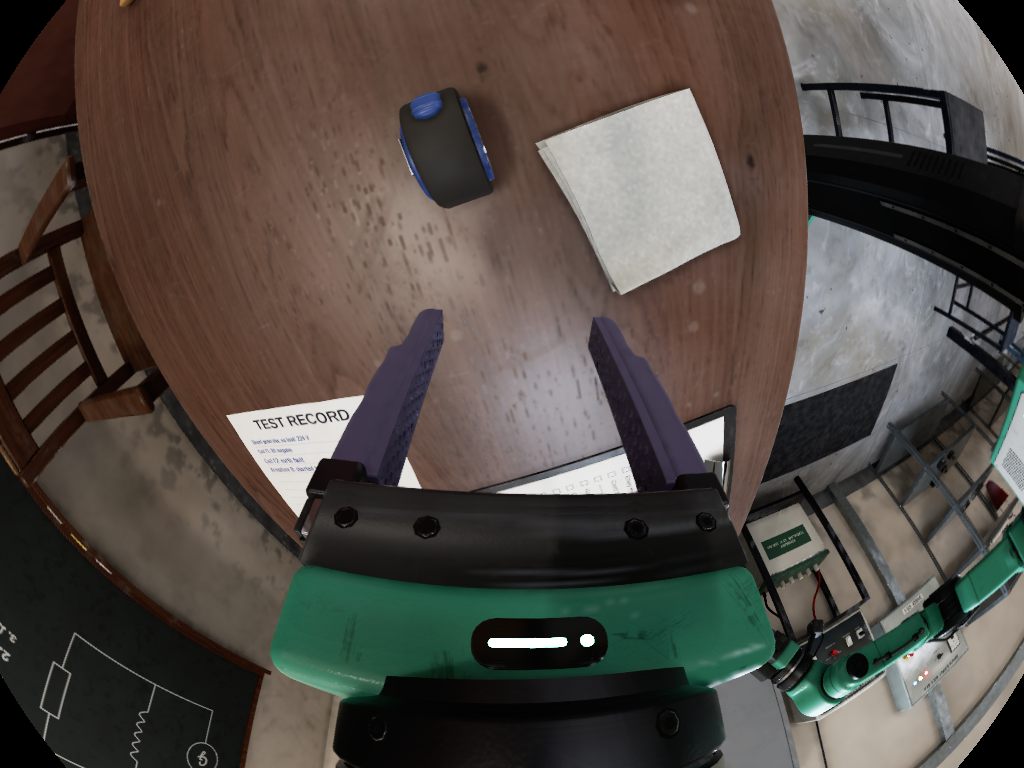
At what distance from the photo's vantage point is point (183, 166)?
16.8 cm

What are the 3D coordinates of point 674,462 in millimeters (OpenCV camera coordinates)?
(42, 21, 85)

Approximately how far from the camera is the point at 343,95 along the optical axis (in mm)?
166

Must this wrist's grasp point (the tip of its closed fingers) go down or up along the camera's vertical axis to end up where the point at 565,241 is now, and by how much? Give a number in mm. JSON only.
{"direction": "up", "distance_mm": 73}

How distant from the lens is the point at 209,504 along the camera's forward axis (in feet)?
3.845

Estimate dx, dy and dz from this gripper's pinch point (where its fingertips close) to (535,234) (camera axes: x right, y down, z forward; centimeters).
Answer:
(1.4, -7.7, 6.4)

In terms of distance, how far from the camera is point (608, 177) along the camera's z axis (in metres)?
0.204

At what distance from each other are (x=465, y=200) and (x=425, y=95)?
6.7 cm

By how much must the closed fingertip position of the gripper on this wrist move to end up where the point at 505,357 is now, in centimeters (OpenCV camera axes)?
(-0.8, 0.5, 11.7)

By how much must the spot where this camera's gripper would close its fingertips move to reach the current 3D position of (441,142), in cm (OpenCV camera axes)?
(-3.6, -8.9, -2.5)

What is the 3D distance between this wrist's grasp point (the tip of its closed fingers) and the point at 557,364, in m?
0.126

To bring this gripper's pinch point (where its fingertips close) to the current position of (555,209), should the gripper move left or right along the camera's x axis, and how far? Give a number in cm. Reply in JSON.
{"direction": "right", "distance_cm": 2.7}

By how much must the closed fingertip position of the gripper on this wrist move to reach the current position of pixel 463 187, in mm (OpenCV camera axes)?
(-28, -76, -2)

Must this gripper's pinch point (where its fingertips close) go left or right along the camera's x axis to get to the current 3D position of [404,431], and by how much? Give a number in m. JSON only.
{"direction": "left", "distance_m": 0.035}

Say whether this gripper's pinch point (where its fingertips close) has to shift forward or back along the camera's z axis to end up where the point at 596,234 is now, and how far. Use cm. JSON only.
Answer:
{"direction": "forward", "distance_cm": 5.7}

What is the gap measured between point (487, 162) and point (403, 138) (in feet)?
0.150

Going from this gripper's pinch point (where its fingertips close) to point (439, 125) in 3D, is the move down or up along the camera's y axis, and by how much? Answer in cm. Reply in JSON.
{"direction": "up", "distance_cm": 9.7}

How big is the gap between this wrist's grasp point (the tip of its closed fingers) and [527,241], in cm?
9.9

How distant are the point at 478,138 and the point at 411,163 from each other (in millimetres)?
36

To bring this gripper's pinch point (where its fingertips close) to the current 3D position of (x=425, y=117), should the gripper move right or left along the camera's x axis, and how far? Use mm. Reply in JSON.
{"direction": "left", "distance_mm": 44}
